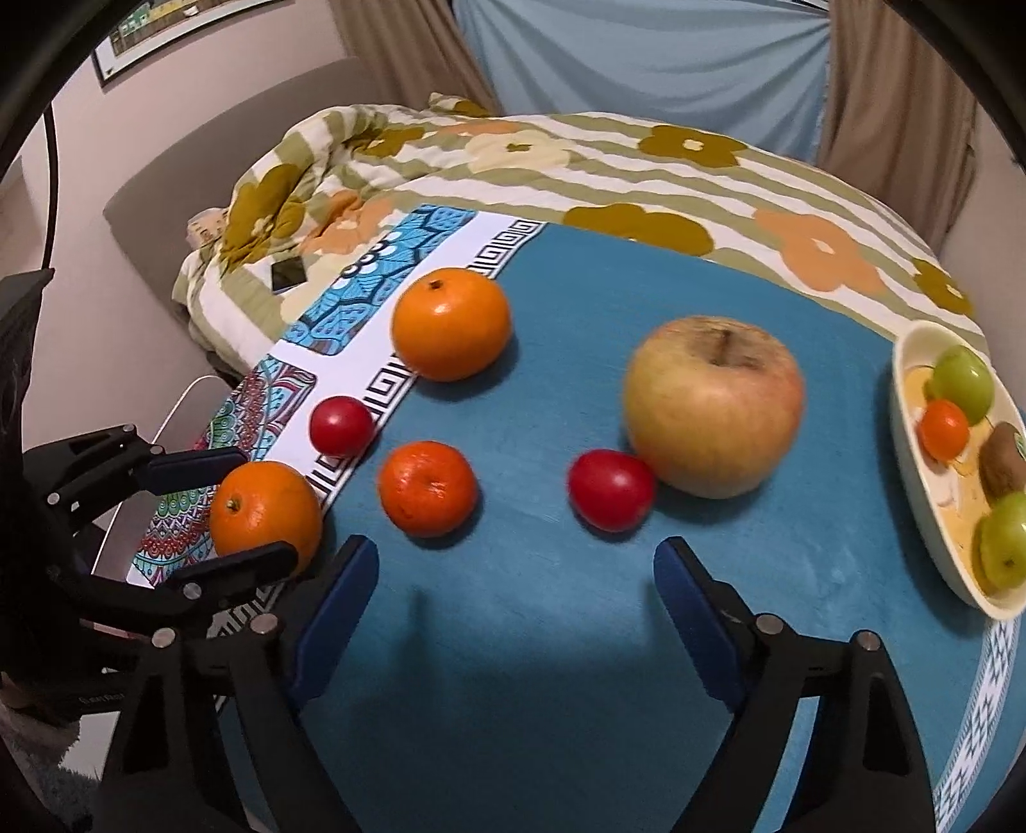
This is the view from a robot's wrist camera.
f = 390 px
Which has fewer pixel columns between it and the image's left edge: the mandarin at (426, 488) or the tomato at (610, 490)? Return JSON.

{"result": "the mandarin"}

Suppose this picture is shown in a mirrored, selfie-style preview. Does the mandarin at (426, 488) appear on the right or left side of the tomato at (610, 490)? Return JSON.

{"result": "right"}

